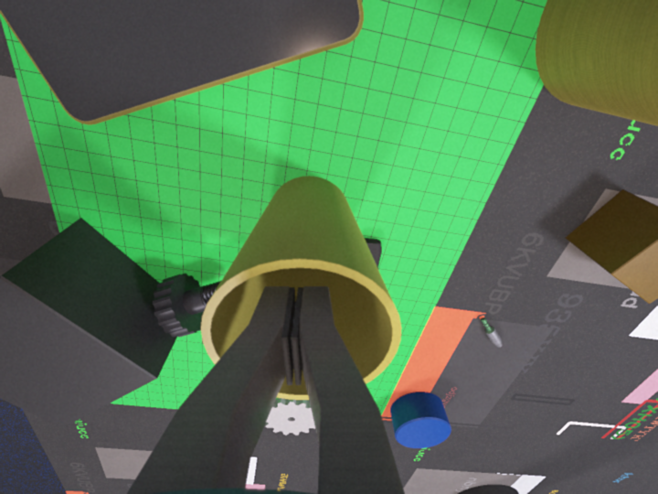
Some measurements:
1. Along the viewing direction, how far away is the box seen at 78,327 (cm)? Roughly is fine. Format: JSON
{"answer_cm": 16}
2. Next, the distance between the gear seen at 291,416 and the cylinder seen at 419,420. Report lengths in cm. Roughly is fine. Format: JSON
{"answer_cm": 11}
3. Which would the camera see as farther away: the cup seen at 315,241 or the gear seen at 291,416? Format: JSON
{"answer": "gear"}
4. I want to know how far the spot at 415,437 is from the camera. Report lengths in cm. Roughly is fine. Format: JSON
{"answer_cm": 29}
5. I'd like the distance from the camera to the bolt seen at 182,304. Report lengths in cm. Roughly is fine. Format: JSON
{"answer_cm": 20}
6. How far away from the viewer does the cylinder seen at 419,420 sit (cm)? Roughly is fine. Format: JSON
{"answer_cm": 27}
7. Tell which is farther away: the plug seen at 492,333 or the block seen at 623,241. Format: JSON
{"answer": "plug"}
